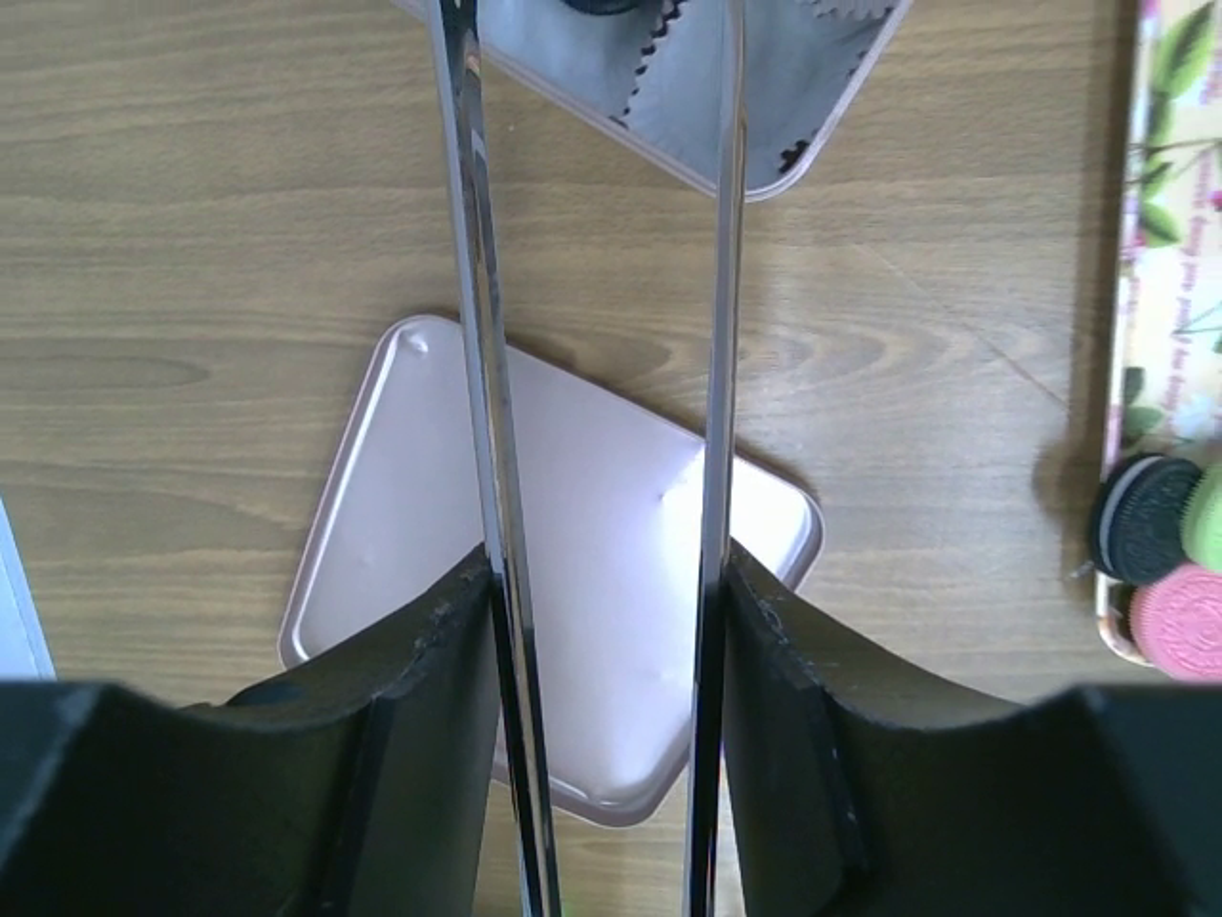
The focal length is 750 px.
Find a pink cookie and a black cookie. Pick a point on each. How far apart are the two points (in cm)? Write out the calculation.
Pink cookie: pixel (1173, 612), depth ≈ 27.0 cm
Black cookie: pixel (1142, 497), depth ≈ 24.7 cm
Difference across the image ≈ 5.1 cm
Depth difference = 27.0 - 24.7 = 2.3 cm
Distance = √(difference across the image² + depth difference²) = √(5.1² + 2.3²) = 5.6 cm
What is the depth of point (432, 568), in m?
0.321
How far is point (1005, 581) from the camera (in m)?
0.293
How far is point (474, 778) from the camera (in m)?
0.111
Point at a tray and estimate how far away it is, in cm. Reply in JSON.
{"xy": [608, 469], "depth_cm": 29.5}
